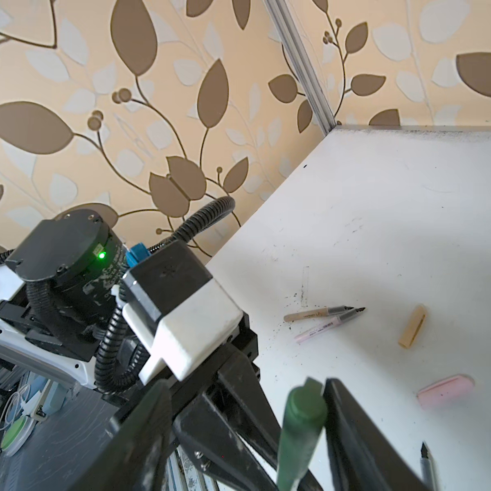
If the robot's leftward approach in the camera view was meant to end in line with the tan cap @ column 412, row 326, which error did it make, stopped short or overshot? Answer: overshot
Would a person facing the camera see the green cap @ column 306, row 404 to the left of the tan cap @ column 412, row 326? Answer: no
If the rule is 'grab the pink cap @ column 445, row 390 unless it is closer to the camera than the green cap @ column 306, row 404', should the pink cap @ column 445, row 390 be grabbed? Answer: yes
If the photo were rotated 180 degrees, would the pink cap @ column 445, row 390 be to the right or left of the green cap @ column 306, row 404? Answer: left
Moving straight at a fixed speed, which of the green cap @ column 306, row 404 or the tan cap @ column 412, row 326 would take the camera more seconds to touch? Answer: the tan cap
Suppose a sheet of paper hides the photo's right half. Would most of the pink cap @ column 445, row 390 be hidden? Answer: yes
